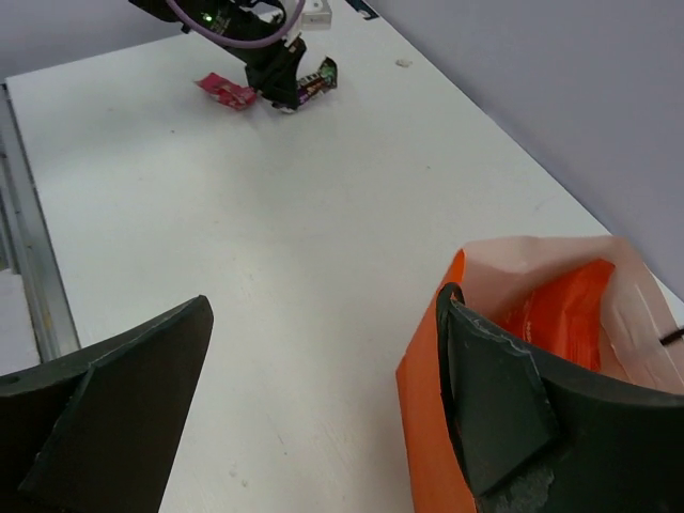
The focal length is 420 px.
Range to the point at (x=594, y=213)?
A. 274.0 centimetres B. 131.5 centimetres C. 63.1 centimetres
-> C
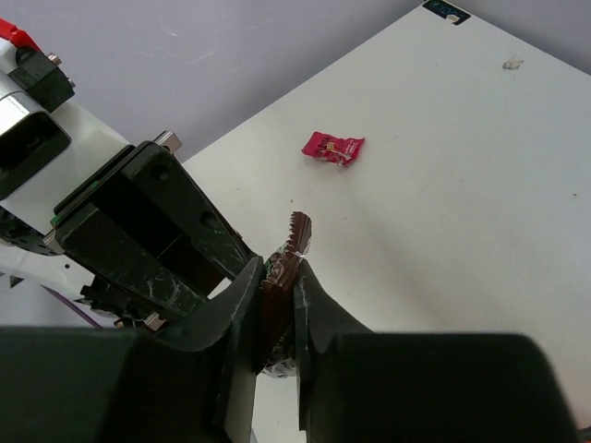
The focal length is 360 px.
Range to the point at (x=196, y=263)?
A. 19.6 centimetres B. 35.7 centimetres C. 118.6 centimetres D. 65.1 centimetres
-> A
